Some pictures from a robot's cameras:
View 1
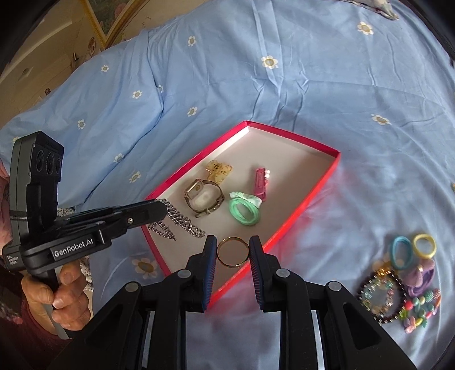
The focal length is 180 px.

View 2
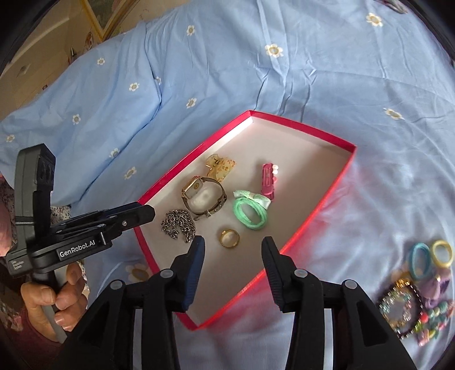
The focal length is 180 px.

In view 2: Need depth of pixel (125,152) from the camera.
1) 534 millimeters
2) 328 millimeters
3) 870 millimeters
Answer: 1
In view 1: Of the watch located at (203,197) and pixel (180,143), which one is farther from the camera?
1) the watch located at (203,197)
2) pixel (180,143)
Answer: 2
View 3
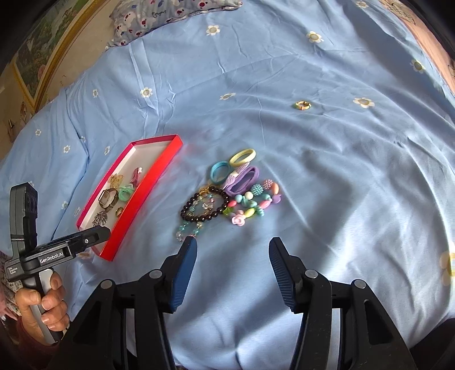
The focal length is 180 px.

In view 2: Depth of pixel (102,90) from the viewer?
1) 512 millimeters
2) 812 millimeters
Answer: 1
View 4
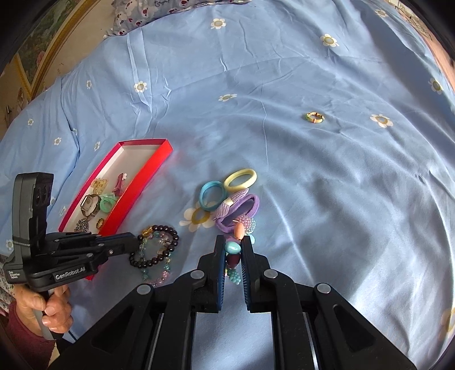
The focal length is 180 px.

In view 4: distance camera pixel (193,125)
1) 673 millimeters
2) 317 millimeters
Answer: 2
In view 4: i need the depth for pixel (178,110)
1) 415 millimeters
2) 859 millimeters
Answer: 1
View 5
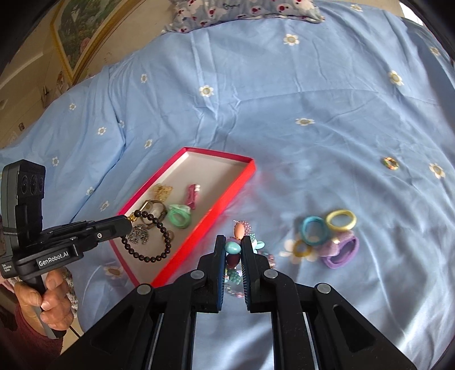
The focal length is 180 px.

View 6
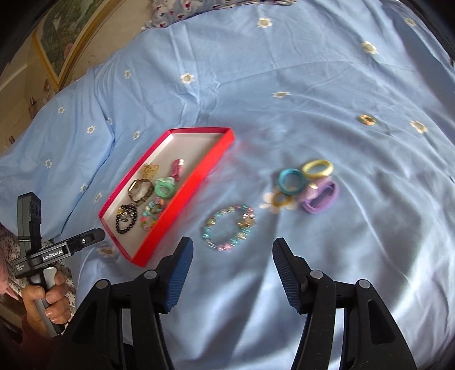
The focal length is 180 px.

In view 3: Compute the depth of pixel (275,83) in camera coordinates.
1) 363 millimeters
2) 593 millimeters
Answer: 1
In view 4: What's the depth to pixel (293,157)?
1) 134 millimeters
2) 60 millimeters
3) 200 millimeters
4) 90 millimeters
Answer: 3
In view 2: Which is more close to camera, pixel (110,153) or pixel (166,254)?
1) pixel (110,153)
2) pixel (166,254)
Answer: 2
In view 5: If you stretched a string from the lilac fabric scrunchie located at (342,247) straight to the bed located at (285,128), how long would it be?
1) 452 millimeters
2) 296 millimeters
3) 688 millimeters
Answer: 2
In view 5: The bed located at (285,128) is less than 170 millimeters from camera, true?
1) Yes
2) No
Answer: 2
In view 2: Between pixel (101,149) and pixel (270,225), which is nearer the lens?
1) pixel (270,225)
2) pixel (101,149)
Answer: 1
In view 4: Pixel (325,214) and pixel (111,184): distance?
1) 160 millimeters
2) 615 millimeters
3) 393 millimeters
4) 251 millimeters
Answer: 3
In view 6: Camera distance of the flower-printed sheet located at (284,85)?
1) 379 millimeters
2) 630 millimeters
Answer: 1
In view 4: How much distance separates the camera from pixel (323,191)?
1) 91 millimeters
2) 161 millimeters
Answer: 2
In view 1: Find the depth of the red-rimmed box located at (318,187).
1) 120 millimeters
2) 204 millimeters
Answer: 2
